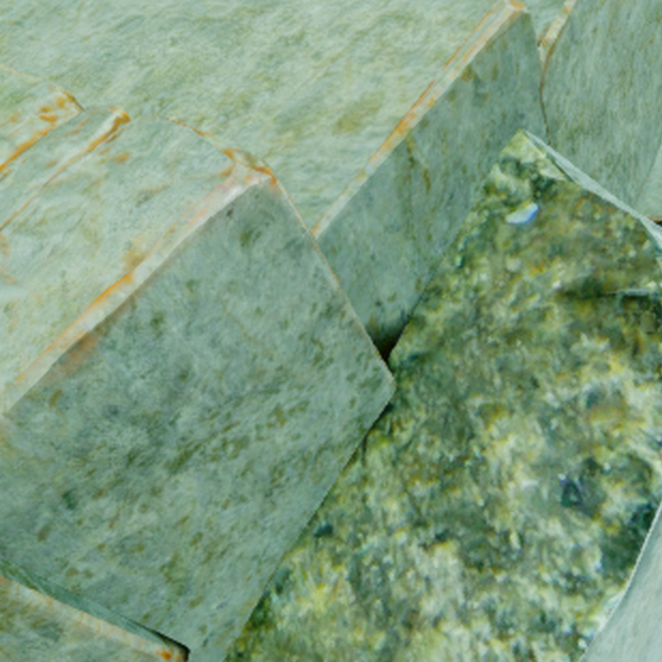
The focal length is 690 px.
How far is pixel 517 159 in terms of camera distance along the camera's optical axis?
148cm

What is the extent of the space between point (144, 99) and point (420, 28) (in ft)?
2.33

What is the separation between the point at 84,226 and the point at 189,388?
287 mm

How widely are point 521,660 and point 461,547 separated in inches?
8.6

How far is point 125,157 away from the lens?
46.1 inches

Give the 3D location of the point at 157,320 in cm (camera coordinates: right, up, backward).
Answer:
(-23, 1, -98)

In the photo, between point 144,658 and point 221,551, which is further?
point 221,551

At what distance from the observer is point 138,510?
1081 millimetres

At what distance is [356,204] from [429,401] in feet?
1.30

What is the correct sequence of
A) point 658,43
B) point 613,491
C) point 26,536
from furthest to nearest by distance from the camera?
1. point 658,43
2. point 613,491
3. point 26,536

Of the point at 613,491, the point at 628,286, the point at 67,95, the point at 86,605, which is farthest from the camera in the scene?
the point at 67,95

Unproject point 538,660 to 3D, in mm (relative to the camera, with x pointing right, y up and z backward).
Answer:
(342, -542, -1033)

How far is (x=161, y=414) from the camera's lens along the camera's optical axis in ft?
3.32

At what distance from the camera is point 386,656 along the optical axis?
1.16 m

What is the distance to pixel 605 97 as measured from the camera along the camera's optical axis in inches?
73.2

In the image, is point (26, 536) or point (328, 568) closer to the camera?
point (26, 536)

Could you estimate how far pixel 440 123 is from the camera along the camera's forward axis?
4.44 ft

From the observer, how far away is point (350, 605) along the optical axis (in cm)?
124

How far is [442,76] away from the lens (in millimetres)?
1350

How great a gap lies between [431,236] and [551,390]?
409 millimetres

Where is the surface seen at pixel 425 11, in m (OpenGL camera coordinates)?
(0.20, 0.65, -1.53)

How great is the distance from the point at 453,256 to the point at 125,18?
133cm

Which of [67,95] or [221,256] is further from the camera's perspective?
[67,95]
